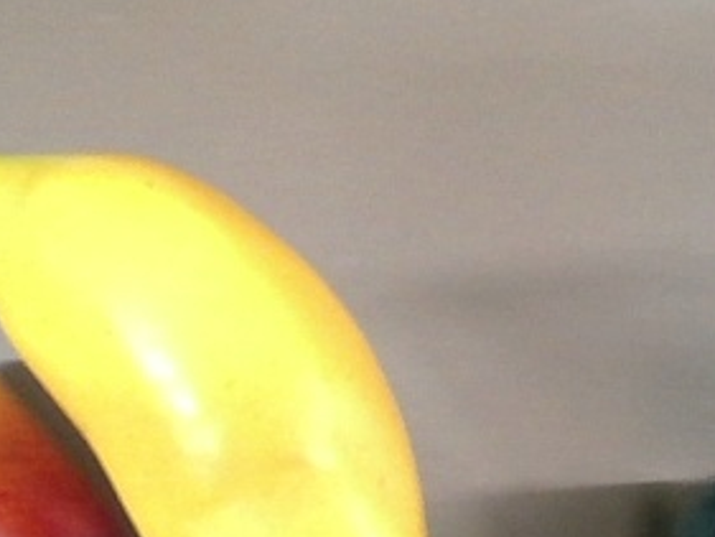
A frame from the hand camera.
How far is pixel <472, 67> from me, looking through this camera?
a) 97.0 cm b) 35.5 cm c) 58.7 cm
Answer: b
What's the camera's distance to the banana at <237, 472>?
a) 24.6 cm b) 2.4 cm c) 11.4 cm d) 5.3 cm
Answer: c
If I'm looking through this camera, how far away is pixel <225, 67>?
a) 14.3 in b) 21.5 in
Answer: a
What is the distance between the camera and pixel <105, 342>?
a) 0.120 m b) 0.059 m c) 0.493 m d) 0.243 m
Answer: a
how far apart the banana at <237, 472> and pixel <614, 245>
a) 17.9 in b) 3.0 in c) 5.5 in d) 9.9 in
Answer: d
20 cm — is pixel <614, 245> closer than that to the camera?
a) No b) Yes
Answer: a
